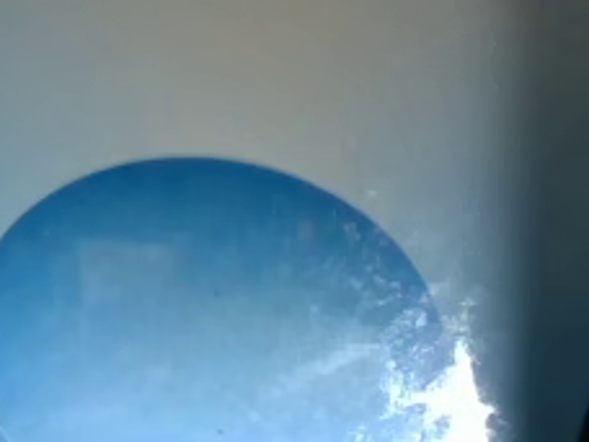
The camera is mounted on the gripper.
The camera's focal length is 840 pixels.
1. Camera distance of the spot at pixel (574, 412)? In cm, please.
7.9 centimetres
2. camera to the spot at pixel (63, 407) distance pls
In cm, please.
7.7 centimetres
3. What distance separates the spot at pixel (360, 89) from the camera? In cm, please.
6.4 centimetres
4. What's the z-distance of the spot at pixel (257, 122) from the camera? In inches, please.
2.6 inches
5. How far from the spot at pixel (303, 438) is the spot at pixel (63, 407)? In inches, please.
0.9 inches
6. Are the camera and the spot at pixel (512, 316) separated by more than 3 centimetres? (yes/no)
Yes
